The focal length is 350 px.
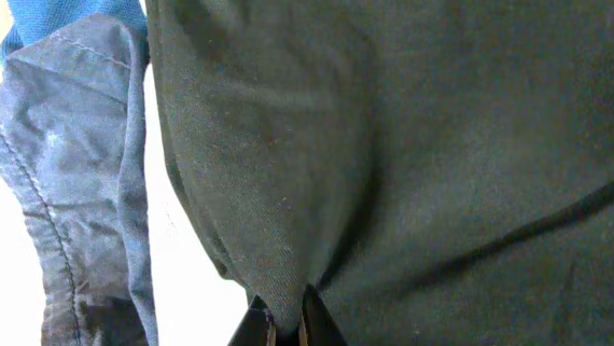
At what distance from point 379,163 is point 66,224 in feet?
0.422

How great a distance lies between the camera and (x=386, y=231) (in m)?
0.137

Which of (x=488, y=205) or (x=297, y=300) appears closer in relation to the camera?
(x=297, y=300)

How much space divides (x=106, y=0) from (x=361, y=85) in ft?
0.366

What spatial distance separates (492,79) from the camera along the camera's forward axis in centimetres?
14.6

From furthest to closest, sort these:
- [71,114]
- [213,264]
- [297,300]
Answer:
[71,114] → [213,264] → [297,300]

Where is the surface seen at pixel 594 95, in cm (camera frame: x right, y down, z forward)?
(11.6, -3.1, 14.4)

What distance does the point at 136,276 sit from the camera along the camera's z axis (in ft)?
0.399

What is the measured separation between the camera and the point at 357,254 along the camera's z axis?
13.4cm

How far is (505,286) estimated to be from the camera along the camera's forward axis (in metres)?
0.143

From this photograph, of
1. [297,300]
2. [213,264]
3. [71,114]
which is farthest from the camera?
[71,114]

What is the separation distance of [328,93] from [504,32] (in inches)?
3.07

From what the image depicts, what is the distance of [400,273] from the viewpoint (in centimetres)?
13.7

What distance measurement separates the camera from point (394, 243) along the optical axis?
13.6 cm

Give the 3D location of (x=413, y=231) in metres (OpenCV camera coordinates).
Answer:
(0.041, 0.023, 0.137)

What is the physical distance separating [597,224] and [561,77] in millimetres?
61

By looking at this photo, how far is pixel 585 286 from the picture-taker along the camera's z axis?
0.474 feet

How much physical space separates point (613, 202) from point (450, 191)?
0.217ft

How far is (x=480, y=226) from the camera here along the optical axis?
141 mm

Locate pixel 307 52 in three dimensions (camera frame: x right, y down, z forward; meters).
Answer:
(0.000, -0.050, 0.144)

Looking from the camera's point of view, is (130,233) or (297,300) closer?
(297,300)

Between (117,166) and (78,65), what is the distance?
0.042m
